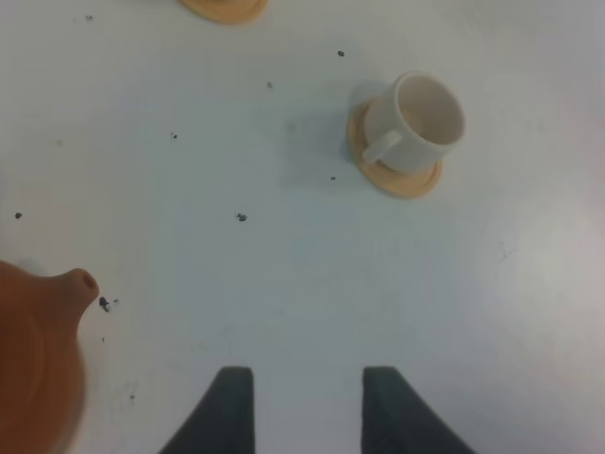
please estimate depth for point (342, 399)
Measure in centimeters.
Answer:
34.6 cm
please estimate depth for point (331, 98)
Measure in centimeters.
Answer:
41.3 cm
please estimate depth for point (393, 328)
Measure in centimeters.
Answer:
37.6 cm
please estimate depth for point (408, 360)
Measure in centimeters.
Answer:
37.3 cm
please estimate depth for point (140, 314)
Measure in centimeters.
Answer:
31.4 cm
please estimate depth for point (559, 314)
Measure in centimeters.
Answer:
44.0 cm
